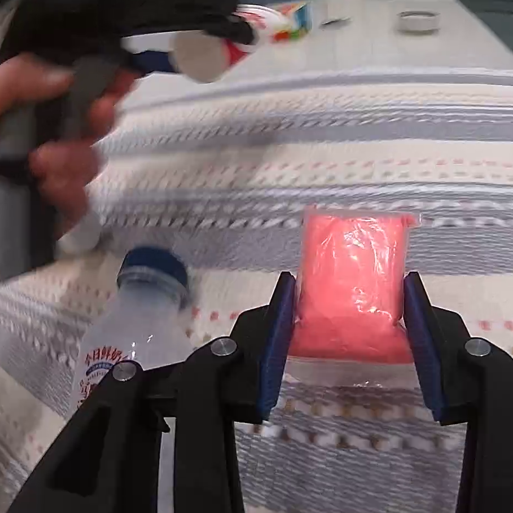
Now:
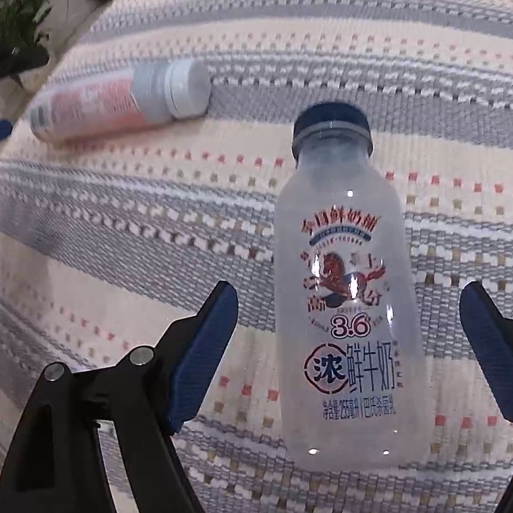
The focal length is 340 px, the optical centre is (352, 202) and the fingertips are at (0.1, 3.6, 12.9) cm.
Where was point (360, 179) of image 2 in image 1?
[159, 325]
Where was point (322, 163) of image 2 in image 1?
[124, 306]
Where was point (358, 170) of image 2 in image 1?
[158, 316]
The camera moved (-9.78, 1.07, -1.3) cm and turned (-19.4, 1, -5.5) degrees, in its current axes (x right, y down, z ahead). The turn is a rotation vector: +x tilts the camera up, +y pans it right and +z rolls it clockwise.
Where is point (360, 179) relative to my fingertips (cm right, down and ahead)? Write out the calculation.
Same point in image 1: (159, 325)
Lens distortion: too large to triangulate
Depth ~ 13.8 cm
Right of the camera = (x - centre x) * depth / focal length = (360 - 352) * 13.8 / 340 = 0.3 cm
Down from the camera = (y - centre y) * depth / focal length = (179 - 202) * 13.8 / 340 = -0.9 cm
From the fingertips = (right, down, depth) - fingertips = (0.3, -0.9, 13.8) - (0.1, 3.6, 12.9) = (0.2, -4.5, 0.9) cm
Between the fingers? no
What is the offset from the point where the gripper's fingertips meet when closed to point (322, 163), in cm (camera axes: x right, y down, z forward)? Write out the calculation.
Same point in image 1: (124, 306)
Lens distortion: too large to triangulate
Depth ~ 14.5 cm
Right of the camera = (x - centre x) * depth / focal length = (322 - 352) * 14.5 / 340 = -1.3 cm
Down from the camera = (y - centre y) * depth / focal length = (163 - 202) * 14.5 / 340 = -1.7 cm
From the fingertips = (right, down, depth) - fingertips = (-1.3, -1.7, 14.5) - (0.1, 3.6, 12.9) = (-1.4, -5.3, 1.6) cm
Between the fingers? no
